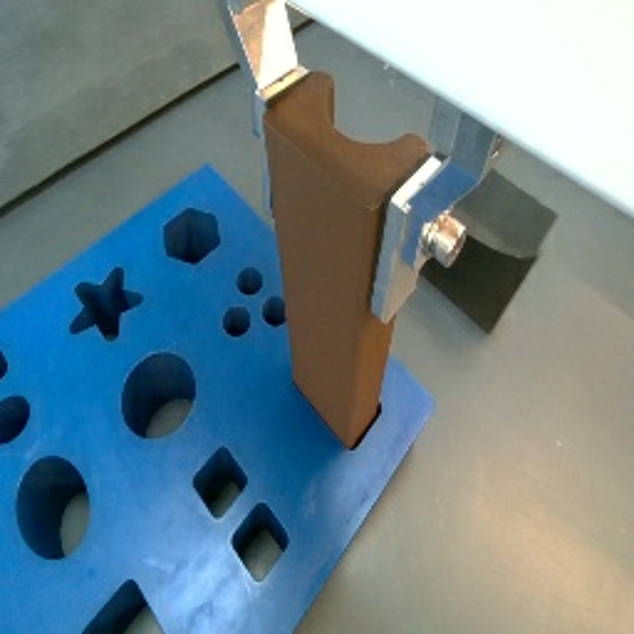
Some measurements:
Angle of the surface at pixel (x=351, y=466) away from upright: 89 degrees
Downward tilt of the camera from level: 54 degrees
